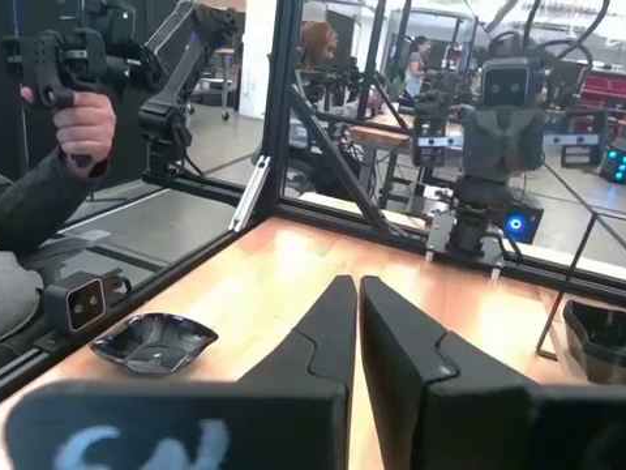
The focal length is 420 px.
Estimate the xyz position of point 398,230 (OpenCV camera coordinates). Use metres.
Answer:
(0.151, -0.008, 0.754)

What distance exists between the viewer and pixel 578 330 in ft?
1.228

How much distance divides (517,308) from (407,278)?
154mm

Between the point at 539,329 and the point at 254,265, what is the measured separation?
1.281 feet

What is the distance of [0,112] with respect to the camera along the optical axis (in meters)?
1.819

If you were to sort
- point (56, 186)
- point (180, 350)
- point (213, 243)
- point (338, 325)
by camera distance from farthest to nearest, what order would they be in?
1. point (213, 243)
2. point (56, 186)
3. point (180, 350)
4. point (338, 325)

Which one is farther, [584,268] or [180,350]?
[584,268]

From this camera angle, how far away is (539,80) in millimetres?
443

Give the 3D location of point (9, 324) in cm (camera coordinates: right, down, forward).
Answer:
(-28.9, 8.5, 40.0)

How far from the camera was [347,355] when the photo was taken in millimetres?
68

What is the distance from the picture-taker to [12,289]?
409 millimetres

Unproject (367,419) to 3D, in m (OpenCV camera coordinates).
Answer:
(0.048, 0.164, 0.375)

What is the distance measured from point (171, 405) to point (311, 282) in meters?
0.558

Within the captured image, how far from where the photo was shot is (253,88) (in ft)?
14.464

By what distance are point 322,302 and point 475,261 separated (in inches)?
25.36

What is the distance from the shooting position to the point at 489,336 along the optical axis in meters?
0.518

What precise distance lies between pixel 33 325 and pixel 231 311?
199 mm

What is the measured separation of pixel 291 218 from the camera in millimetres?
808

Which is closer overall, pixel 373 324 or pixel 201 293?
pixel 373 324

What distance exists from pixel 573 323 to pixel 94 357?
17.61 inches

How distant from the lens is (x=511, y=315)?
570mm

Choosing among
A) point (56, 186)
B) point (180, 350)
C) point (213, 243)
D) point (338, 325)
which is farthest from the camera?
point (213, 243)

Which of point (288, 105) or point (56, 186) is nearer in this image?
point (56, 186)
